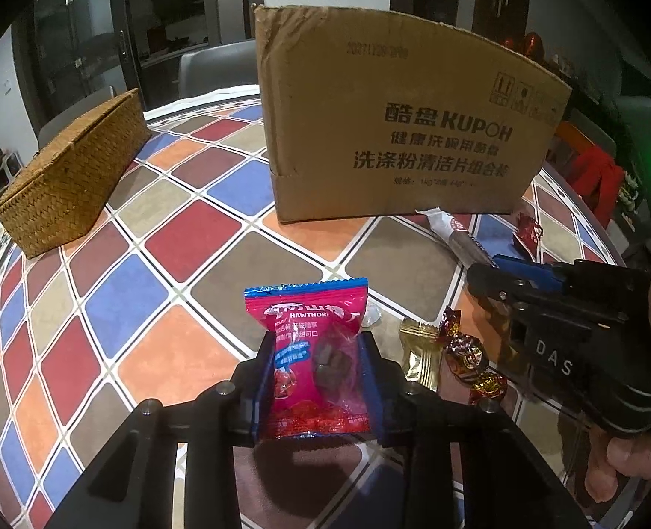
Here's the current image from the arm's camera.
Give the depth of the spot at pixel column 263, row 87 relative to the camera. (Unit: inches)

I'd say 4.4 inches.

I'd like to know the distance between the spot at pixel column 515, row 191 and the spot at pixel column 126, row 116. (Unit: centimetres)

48.2 centimetres or so.

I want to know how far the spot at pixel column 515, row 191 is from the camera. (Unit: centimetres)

Somewhere near 19.1 centimetres.

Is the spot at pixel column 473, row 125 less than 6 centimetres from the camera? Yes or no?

no

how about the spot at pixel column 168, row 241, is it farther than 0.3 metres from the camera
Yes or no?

no

